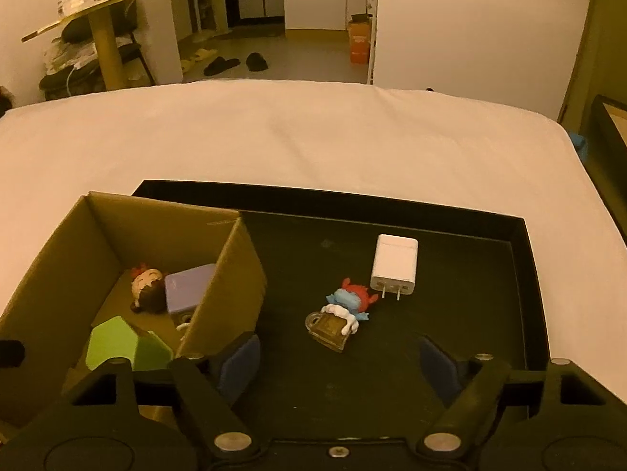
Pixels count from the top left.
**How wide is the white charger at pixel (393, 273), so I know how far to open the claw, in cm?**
3.5 cm

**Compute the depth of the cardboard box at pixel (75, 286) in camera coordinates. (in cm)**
22.9 cm

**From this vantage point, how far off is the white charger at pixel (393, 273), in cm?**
28.2 cm

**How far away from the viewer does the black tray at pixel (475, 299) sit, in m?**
0.287 m

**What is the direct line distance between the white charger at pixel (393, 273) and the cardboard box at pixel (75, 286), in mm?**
262 mm

